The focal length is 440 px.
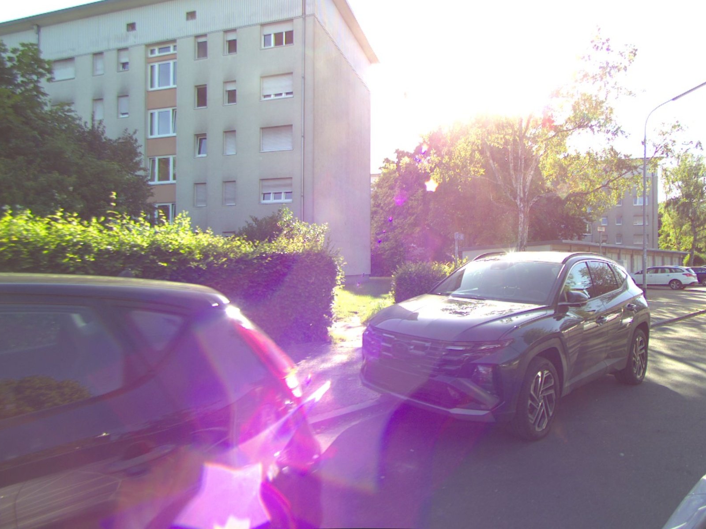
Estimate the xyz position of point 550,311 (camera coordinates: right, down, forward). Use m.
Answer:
(1.83, 0.41, 4.00)

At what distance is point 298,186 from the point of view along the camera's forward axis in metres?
22.5

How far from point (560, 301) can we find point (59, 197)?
33.0 ft

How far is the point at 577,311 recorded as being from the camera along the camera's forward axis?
4.31m

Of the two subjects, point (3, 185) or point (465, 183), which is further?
point (465, 183)

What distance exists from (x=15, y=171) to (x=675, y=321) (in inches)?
641

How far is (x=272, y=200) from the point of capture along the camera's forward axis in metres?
23.1

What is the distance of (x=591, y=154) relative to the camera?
23.1m

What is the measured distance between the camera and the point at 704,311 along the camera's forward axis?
14.3m

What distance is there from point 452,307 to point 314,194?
742 inches

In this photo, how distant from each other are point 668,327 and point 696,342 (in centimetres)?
236

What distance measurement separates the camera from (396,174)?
42417mm

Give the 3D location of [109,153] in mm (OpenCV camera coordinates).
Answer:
(-6319, -2782, 11534)

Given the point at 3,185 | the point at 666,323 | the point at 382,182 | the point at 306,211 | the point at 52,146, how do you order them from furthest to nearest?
the point at 382,182 → the point at 306,211 → the point at 666,323 → the point at 52,146 → the point at 3,185

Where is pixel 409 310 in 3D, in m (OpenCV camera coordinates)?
(0.56, 0.43, 4.31)

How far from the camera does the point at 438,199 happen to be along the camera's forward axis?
31.9 metres

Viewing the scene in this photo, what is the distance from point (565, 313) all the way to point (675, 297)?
1934cm

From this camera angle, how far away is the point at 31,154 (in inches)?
417

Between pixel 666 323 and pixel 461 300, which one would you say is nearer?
pixel 461 300

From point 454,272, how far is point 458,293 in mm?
663

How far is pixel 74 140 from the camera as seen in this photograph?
11.3 metres

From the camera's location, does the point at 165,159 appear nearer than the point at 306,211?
No

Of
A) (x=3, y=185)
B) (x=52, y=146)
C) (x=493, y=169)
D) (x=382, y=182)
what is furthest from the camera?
(x=382, y=182)
